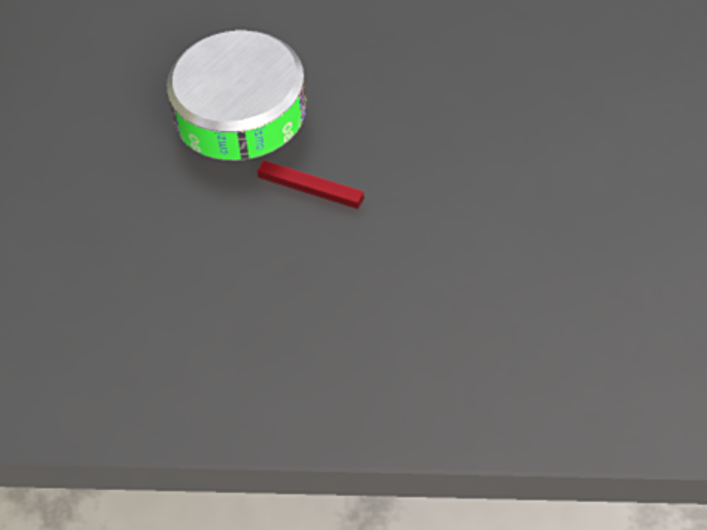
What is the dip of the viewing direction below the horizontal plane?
about 53°
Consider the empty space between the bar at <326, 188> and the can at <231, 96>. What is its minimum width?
about 0.2 inches
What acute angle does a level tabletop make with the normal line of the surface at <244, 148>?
about 0°
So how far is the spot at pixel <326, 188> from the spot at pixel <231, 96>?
about 3.2 inches
